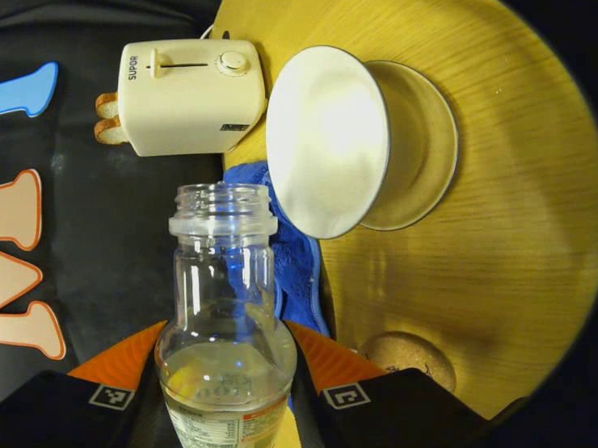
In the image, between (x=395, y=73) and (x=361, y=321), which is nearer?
(x=395, y=73)

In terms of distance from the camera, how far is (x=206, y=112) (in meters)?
0.226

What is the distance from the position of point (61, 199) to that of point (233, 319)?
0.397 meters

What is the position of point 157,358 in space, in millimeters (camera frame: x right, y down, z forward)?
(-52, 64, 80)

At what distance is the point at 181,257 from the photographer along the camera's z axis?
8.3 centimetres

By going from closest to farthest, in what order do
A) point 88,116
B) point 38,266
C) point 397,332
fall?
point 397,332
point 38,266
point 88,116

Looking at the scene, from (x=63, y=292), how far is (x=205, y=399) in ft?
1.268

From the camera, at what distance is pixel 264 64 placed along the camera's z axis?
249 mm

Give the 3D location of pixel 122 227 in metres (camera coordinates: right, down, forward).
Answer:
(-0.271, 0.007, 0.333)

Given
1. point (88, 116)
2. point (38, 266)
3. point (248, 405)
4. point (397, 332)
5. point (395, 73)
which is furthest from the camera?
point (88, 116)

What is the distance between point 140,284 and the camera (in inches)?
13.67

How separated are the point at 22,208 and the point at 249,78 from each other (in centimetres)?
40.7

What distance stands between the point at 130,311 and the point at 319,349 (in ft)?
1.229

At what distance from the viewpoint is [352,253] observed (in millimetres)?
189

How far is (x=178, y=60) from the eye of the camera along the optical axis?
0.190 metres

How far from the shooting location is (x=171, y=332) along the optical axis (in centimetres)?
8.5

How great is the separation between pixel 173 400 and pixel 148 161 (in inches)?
15.96

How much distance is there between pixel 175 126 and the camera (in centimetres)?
23.4

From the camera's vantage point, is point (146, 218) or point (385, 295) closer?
point (385, 295)

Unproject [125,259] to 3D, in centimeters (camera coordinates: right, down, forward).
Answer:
(-26.7, 6.7, 33.5)

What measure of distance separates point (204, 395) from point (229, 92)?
0.274 metres

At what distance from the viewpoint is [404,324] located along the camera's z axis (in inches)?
5.78

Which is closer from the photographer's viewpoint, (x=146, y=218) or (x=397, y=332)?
(x=397, y=332)
